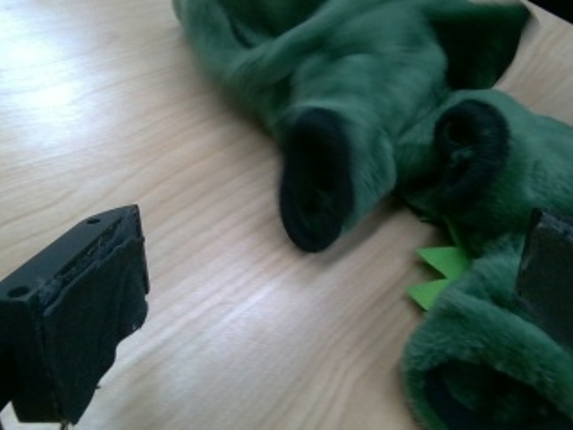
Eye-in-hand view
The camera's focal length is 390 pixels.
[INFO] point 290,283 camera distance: 5.6 in
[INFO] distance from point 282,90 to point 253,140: 1.1 in
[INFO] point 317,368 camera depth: 5.0 in
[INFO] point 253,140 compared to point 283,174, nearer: point 283,174
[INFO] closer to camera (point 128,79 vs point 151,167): point 151,167
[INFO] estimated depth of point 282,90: 7.2 in
